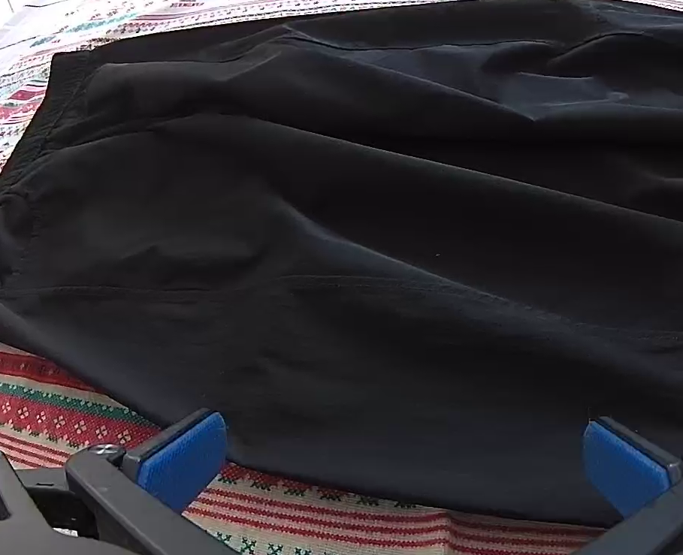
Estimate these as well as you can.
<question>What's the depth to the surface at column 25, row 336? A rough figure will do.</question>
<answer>The depth at the surface at column 25, row 336 is 11 in.</answer>
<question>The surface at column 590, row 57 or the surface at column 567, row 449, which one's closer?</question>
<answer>Looking at the surface at column 567, row 449 and the surface at column 590, row 57, what sits nearer the lens is the surface at column 567, row 449.</answer>
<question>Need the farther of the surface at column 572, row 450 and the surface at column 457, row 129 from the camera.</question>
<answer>Of the surface at column 572, row 450 and the surface at column 457, row 129, the one with the larger depth is the surface at column 457, row 129.</answer>
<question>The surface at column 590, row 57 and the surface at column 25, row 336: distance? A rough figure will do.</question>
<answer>The vector from the surface at column 590, row 57 to the surface at column 25, row 336 has a length of 16 in.</answer>
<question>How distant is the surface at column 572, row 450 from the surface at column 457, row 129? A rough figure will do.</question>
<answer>The surface at column 572, row 450 lies at a distance from the surface at column 457, row 129 of about 7 in.</answer>
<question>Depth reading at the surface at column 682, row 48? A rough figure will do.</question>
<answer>The depth at the surface at column 682, row 48 is 13 in.</answer>
